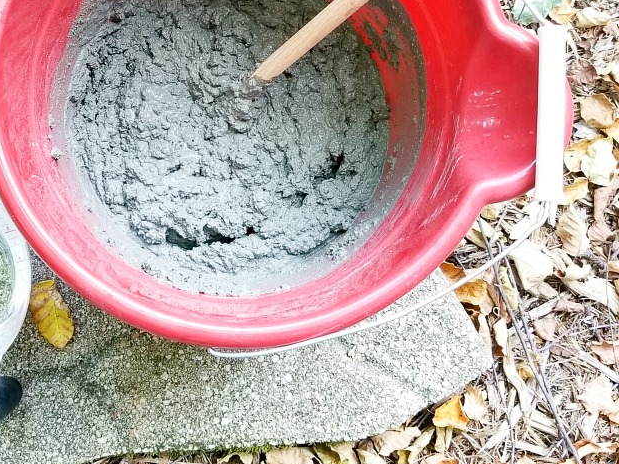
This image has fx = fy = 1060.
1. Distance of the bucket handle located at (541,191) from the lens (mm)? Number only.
596
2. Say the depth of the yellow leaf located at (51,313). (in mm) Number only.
769
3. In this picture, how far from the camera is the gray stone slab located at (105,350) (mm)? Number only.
774
